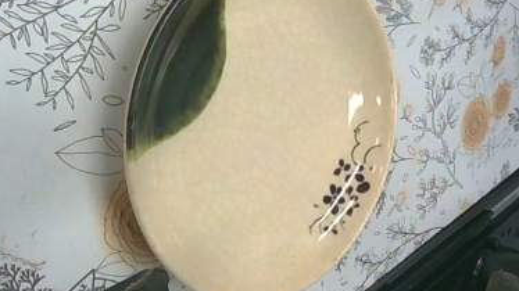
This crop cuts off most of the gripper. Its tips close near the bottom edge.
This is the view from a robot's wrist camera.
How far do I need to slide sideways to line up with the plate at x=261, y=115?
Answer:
30 millimeters left
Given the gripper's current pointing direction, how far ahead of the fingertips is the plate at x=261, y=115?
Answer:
106 millimeters
